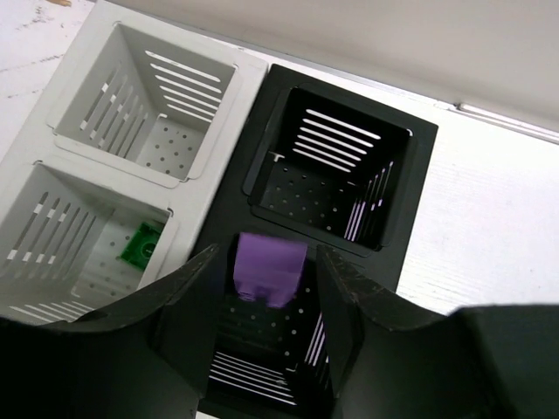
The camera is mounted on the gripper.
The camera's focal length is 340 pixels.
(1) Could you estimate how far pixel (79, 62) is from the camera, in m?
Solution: ~0.188 m
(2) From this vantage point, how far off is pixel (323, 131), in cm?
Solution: ~23.6 cm
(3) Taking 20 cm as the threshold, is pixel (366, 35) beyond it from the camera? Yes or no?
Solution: yes
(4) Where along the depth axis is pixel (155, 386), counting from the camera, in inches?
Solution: ~2.8 in
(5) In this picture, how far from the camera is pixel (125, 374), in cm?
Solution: ~6.0 cm
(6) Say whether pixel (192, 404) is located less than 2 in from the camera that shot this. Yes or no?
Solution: no
